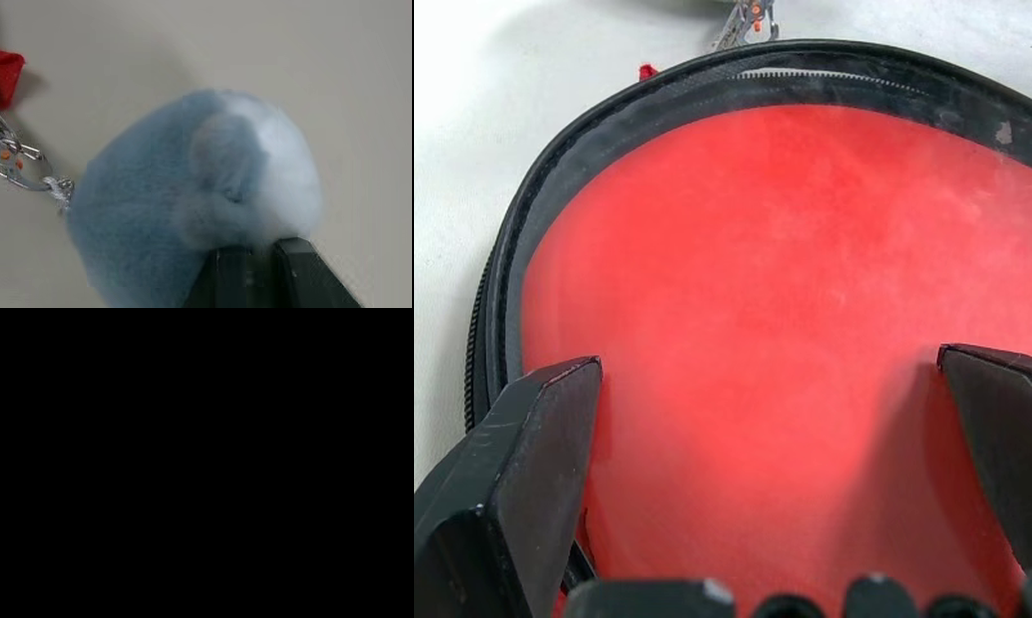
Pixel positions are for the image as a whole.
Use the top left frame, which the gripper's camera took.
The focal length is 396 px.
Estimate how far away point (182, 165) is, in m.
0.09
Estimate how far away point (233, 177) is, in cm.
8.9
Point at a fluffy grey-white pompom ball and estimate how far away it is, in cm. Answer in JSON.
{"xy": [194, 207], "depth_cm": 8.8}
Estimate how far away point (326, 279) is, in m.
0.07
